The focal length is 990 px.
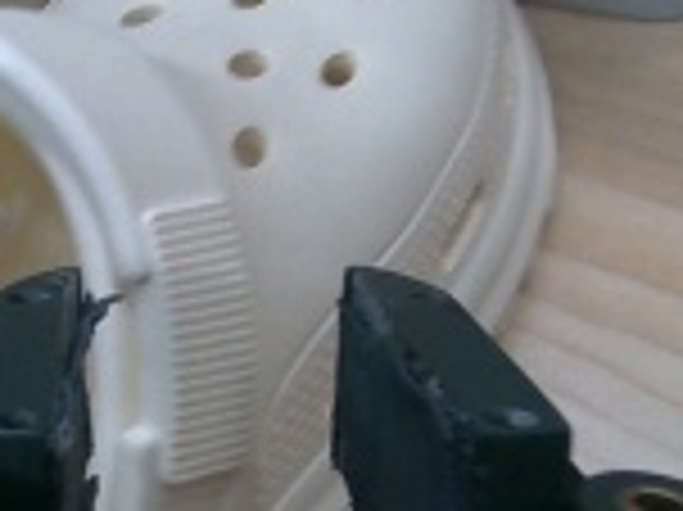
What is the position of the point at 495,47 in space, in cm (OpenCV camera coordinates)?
(2.7, -3.9, 19.6)

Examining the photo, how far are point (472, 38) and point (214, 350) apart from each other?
8.5cm

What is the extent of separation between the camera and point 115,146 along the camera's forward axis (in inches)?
5.04

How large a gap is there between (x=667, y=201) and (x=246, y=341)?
118 mm

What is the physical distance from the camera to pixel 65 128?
0.414 ft

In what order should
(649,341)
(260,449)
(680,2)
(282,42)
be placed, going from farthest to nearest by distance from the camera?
(680,2)
(649,341)
(282,42)
(260,449)

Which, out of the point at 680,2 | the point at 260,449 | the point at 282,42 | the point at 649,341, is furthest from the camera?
the point at 680,2

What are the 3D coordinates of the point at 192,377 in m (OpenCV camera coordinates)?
(-0.020, 0.016, 0.129)

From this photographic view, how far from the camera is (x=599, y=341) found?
0.206m

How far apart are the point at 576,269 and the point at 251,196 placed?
8.7cm

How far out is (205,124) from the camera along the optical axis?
14.7 cm

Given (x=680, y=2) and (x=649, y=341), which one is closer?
(x=649, y=341)

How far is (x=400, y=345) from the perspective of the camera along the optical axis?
87 mm

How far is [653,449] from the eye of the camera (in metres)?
0.192

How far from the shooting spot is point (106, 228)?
0.125 m

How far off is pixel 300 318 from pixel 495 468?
8.3 centimetres

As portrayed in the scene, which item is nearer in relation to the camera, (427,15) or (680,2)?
(427,15)

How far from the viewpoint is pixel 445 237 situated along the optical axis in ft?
0.603

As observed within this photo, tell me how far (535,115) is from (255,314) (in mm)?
92

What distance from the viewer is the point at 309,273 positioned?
0.157 meters

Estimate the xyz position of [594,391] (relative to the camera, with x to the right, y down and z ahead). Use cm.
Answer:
(4.7, 2.6, 20.0)

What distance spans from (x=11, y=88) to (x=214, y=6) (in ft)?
0.195

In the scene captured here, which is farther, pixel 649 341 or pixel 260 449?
pixel 649 341
